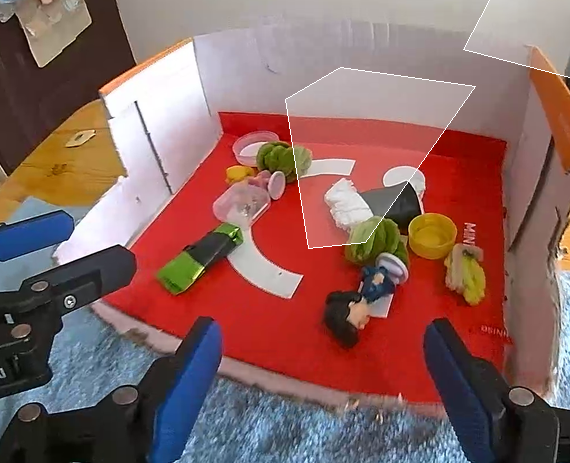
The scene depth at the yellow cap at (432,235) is 20.8 centimetres.
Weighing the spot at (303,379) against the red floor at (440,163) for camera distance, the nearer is the spot at (303,379).
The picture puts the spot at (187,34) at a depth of 130.2 centimetres.
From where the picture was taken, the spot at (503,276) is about 18.1 centimetres away.
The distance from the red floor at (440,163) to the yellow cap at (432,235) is 8.3 centimetres.
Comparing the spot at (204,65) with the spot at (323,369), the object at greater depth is the spot at (204,65).
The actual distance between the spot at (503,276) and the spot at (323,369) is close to 11.8 centimetres.
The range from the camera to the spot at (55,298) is 11.0 centimetres.
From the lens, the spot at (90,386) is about 18.8 centimetres away.
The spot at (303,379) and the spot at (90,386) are 13.9 centimetres apart.
